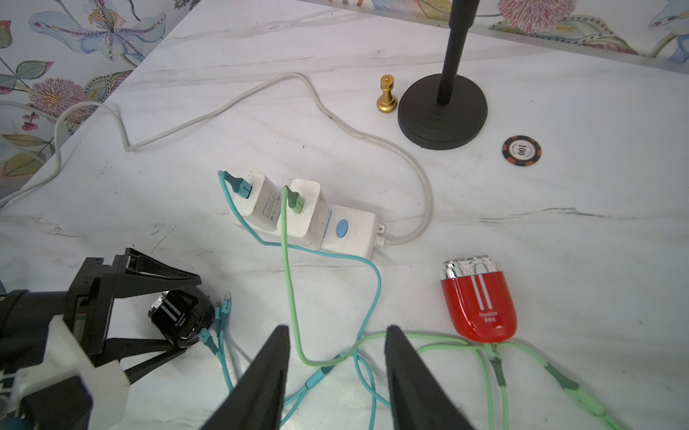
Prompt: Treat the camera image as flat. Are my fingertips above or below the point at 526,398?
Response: above

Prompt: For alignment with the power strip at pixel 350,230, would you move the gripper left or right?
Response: right

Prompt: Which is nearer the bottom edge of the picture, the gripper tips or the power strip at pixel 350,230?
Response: the gripper tips

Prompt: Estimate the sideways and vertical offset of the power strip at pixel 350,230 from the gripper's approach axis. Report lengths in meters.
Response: right: 0.013 m, down: 0.056 m

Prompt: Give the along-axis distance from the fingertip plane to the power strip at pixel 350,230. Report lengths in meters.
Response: 0.168 m

